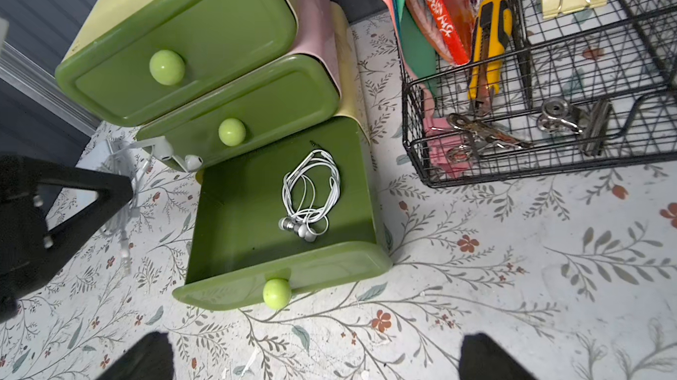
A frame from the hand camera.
Input: What is the distance that the fingertips are from the coiled white earphone at (302,216)?
a) 128 millimeters
b) 253 millimeters
Output: b
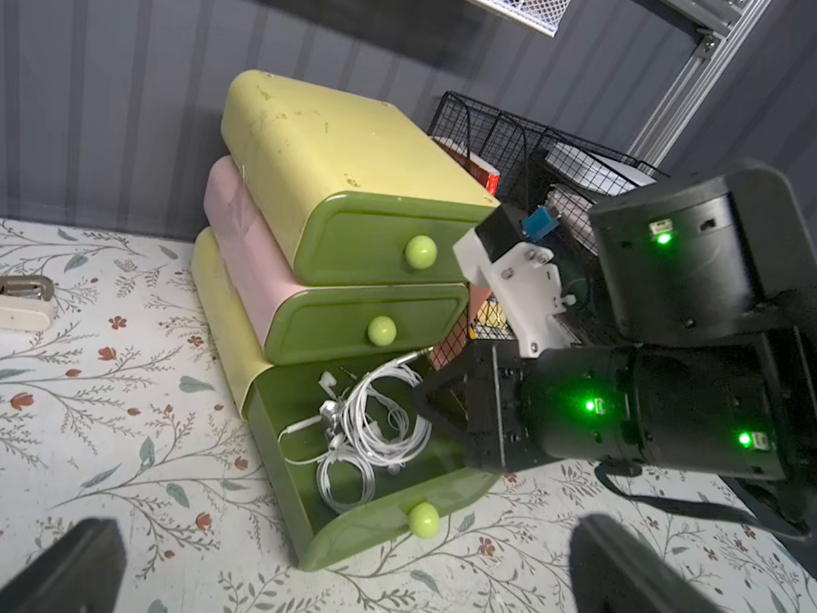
Input: What is the distance that the fingertips are from the drawer at (364,197)?
a) 55 millimeters
b) 235 millimeters
c) 114 millimeters
d) 485 millimeters
Output: b
